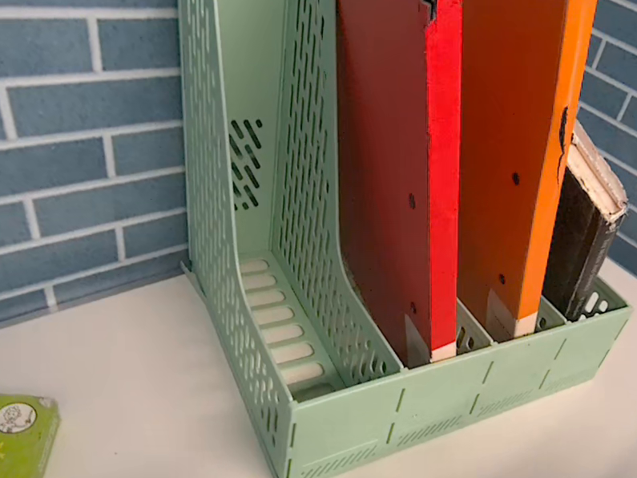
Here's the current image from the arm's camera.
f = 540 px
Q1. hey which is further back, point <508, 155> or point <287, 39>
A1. point <287, 39>

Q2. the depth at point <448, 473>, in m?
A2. 0.390 metres

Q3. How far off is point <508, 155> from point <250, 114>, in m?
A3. 0.232 metres

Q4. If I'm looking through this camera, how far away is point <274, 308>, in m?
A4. 0.508 metres

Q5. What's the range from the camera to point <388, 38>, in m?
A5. 0.285 metres

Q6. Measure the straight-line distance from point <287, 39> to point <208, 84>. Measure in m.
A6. 0.092 metres

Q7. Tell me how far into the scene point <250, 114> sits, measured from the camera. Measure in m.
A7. 0.487 metres

